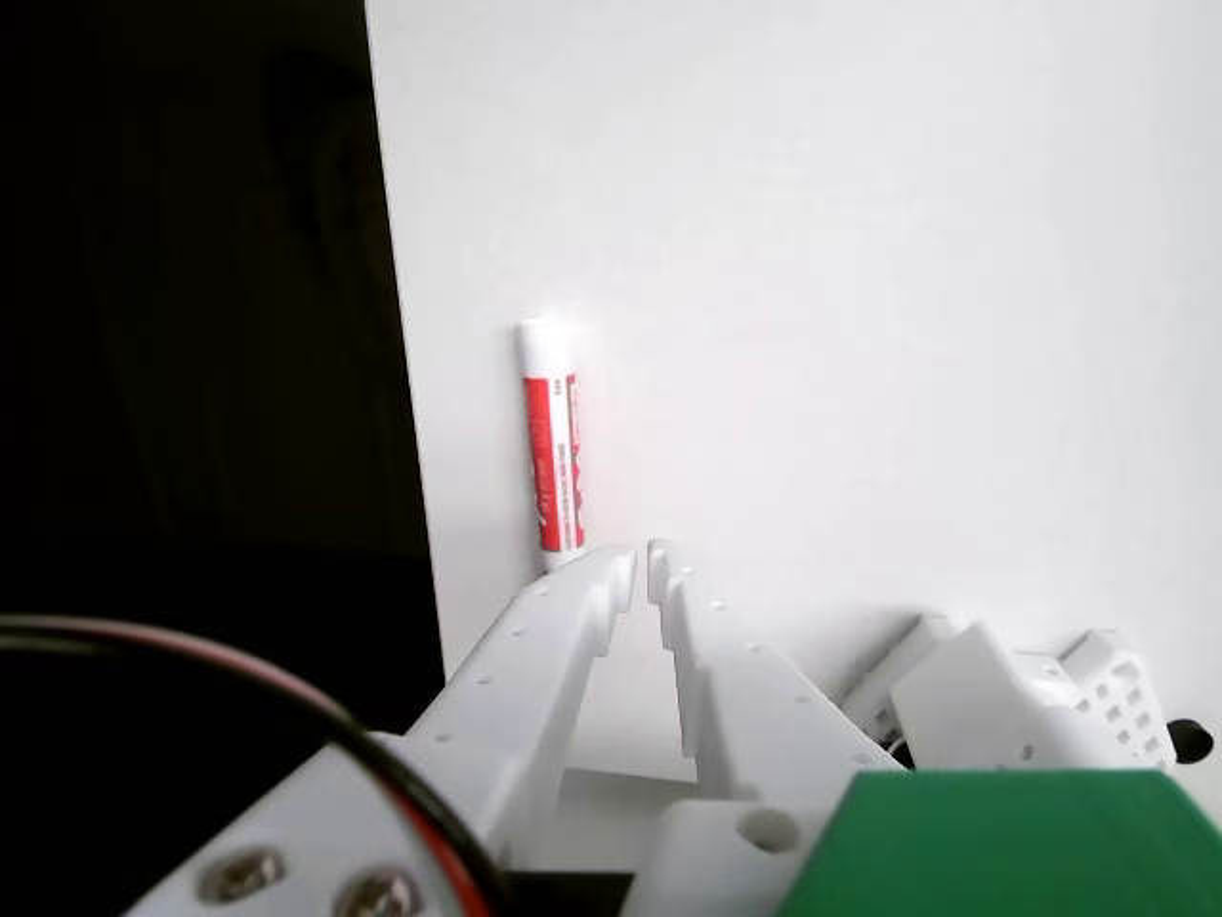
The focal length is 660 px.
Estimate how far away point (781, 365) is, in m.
0.21
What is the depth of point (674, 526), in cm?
23.6
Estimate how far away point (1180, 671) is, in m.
0.23
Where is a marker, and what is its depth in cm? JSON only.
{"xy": [550, 442], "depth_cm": 21.3}
